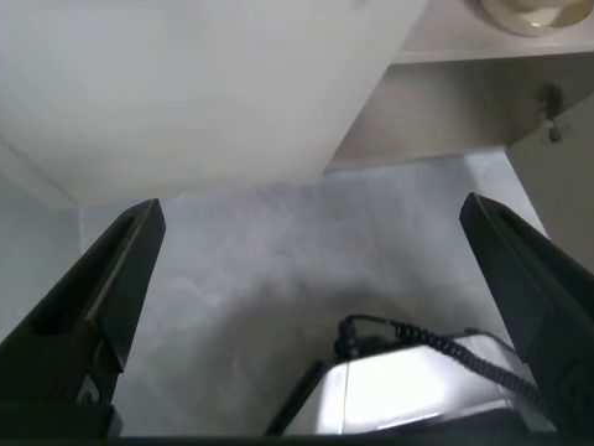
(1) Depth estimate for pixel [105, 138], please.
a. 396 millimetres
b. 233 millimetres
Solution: a
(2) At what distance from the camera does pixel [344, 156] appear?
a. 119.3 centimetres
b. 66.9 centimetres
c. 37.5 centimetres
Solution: b
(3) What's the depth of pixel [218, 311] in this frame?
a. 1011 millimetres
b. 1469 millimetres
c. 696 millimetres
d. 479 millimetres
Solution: c
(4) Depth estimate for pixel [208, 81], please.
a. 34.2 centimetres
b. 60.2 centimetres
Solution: a
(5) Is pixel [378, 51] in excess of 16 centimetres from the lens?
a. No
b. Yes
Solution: b
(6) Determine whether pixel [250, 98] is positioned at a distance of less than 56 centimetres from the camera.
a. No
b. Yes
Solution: b
